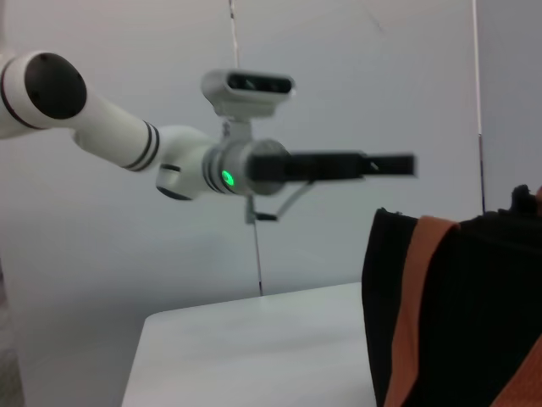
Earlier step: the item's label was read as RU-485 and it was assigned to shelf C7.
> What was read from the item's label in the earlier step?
RU-485
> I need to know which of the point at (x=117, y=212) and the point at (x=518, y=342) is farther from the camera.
the point at (x=117, y=212)
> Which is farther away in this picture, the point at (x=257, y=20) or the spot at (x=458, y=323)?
the point at (x=257, y=20)
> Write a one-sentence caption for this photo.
A white robot arm reaches out above a plain white surface.
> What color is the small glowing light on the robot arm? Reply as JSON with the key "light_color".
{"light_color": "green"}
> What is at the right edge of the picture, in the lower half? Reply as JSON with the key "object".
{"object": "black fabric item with orange bands"}
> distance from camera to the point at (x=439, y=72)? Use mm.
854 millimeters
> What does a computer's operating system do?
It manages the computer's hardware and lets other programs run on it.
